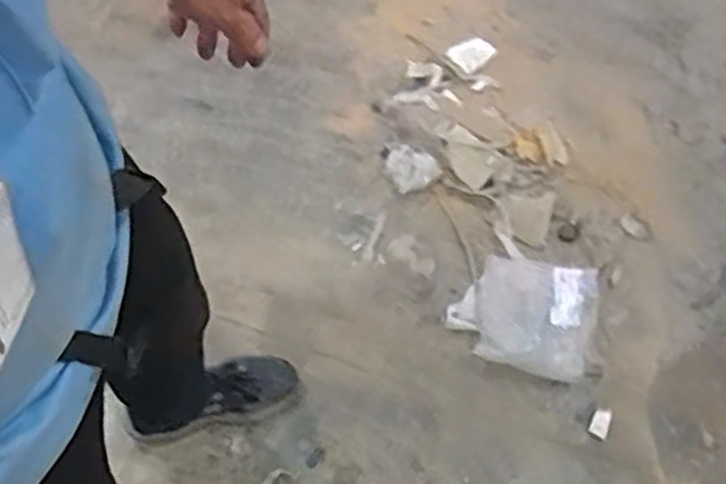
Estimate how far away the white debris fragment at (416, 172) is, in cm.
147.5
